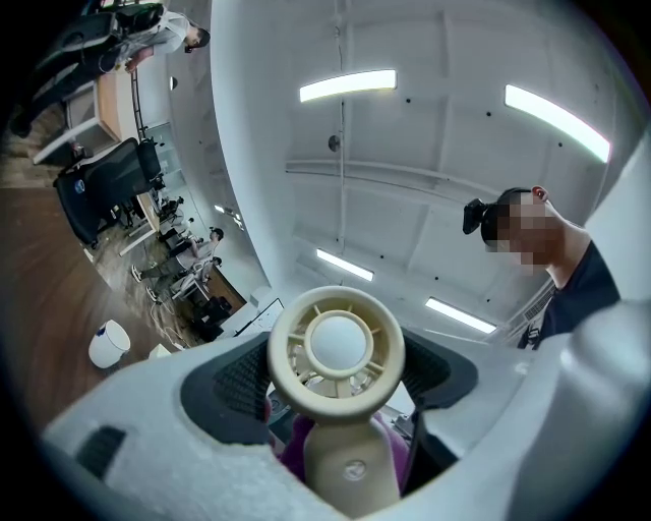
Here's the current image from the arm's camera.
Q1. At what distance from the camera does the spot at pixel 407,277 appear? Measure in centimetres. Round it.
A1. about 273 centimetres

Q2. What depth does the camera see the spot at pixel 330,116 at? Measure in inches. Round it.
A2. about 80 inches

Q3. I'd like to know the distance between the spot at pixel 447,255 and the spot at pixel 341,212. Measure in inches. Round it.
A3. about 78 inches

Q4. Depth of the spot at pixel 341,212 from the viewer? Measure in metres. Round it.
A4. about 2.74 metres

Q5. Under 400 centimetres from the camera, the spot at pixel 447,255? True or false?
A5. true

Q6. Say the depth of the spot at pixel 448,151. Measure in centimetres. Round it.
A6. about 148 centimetres

